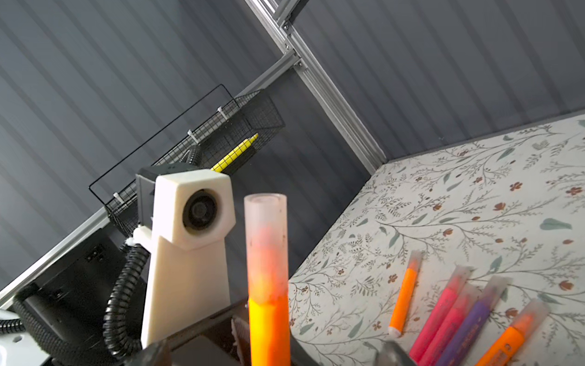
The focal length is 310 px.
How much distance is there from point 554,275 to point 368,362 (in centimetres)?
22.0

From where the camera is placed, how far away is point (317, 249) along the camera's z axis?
0.741 metres

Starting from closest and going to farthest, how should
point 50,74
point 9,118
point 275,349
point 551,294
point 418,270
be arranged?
point 275,349 → point 551,294 → point 418,270 → point 9,118 → point 50,74

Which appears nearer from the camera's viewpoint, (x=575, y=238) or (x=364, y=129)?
(x=575, y=238)

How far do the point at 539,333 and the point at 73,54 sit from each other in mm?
853

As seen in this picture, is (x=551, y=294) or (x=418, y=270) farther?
(x=418, y=270)

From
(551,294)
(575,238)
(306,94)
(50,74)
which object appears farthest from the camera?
(306,94)

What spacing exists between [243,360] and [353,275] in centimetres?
43.1

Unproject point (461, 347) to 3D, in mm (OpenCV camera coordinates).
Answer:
(170, 155, 329)

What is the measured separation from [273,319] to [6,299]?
0.675 meters

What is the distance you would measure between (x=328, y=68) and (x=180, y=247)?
78.7cm

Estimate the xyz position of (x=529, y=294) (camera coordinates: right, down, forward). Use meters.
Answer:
(0.241, 0.107, 0.335)

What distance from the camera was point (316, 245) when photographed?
2.716 ft

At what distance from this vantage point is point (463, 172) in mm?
580

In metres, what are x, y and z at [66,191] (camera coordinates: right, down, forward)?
(-0.452, 0.016, 0.598)

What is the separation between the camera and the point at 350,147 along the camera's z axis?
0.907m

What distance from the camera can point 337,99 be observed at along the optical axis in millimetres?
877

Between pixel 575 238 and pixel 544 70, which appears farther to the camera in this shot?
pixel 544 70

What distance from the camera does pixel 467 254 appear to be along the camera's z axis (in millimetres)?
429

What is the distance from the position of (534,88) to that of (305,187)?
0.495 m

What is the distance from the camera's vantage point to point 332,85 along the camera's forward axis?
0.867 metres

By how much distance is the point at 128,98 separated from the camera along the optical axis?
66.7cm

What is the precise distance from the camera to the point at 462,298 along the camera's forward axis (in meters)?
0.368
